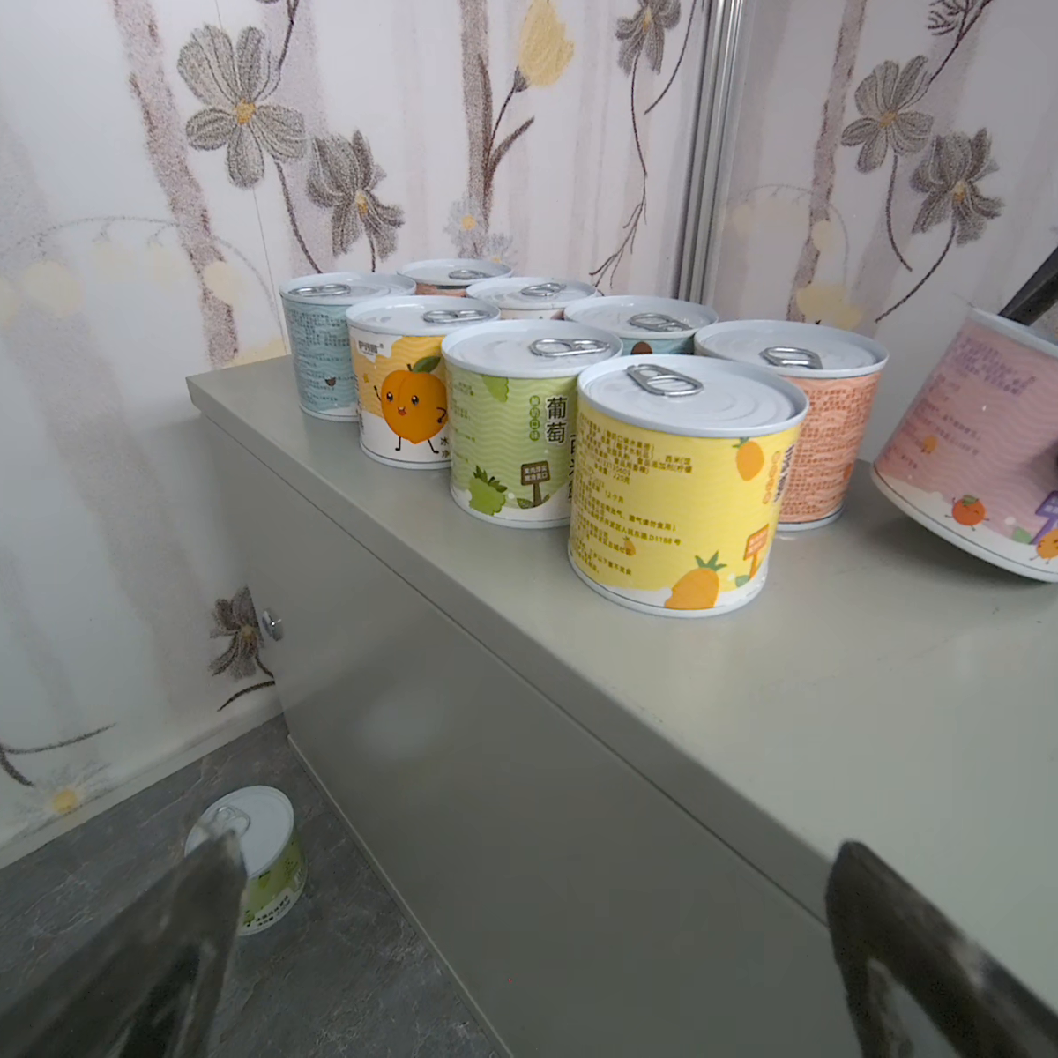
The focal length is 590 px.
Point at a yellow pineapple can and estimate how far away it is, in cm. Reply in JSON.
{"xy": [680, 487], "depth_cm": 17.5}
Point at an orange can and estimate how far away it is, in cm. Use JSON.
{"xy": [830, 429], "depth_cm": 22.2}
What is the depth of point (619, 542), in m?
0.192
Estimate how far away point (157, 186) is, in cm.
44.4
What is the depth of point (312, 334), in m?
0.316
